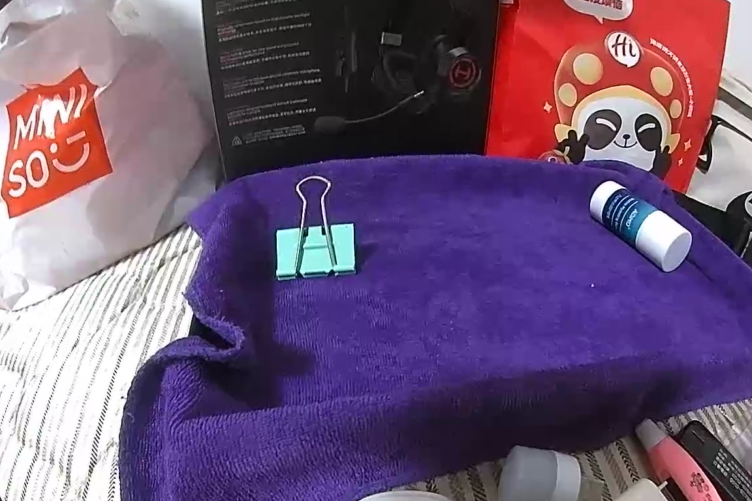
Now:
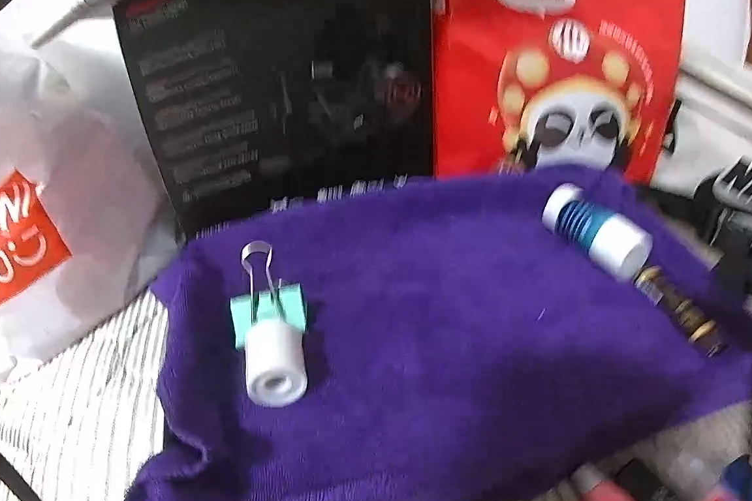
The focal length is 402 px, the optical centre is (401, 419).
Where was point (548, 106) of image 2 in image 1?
[598, 106]
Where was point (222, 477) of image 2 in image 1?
[251, 389]
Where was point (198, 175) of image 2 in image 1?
[252, 119]
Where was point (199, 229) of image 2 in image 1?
[244, 175]
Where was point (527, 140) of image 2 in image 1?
[577, 134]
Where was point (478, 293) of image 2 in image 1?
[530, 258]
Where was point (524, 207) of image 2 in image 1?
[573, 193]
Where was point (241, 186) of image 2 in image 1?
[294, 137]
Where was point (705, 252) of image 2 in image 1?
[739, 258]
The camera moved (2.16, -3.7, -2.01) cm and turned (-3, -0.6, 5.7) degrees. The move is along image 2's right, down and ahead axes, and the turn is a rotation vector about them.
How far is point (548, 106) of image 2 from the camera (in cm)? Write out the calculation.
Match in image 1: (598, 106)
Lens distortion: too large to triangulate
Depth ≈ 22.3 cm
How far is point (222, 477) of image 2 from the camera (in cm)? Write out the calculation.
Match in image 1: (251, 389)
Lens distortion: too large to triangulate
Depth ≈ 15.3 cm
